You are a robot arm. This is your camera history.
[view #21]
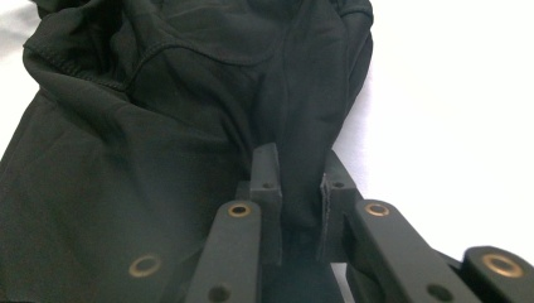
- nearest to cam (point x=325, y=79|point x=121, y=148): point x=325, y=79
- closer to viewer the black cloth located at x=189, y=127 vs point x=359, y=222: point x=359, y=222
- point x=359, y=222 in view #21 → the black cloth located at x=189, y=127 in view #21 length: 11 cm
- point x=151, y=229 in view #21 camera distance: 12 cm
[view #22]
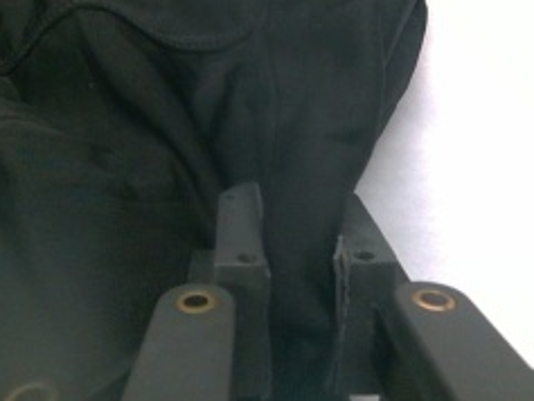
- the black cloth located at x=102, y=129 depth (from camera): 16 cm
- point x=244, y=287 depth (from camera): 8 cm
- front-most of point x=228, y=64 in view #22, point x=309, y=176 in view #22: point x=309, y=176 in view #22
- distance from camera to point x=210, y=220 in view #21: 12 cm
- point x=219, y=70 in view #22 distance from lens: 15 cm
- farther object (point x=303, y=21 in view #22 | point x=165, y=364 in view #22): point x=303, y=21 in view #22
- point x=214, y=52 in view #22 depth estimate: 15 cm
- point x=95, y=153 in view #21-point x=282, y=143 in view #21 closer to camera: point x=282, y=143 in view #21
